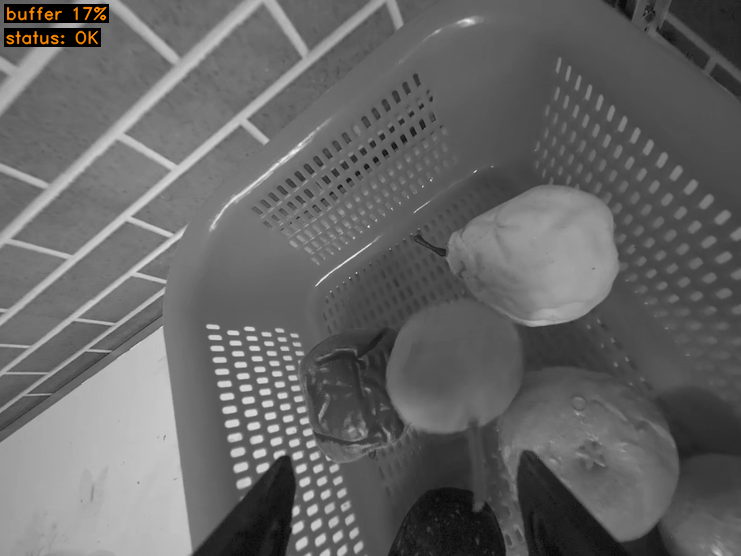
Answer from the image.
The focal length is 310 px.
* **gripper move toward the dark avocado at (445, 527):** right: 2 centimeters; down: 7 centimeters; forward: 2 centimeters
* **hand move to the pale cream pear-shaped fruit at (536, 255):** right: 6 centimeters; up: 4 centimeters; forward: 7 centimeters
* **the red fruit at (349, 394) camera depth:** 16 centimeters
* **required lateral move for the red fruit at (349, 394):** left
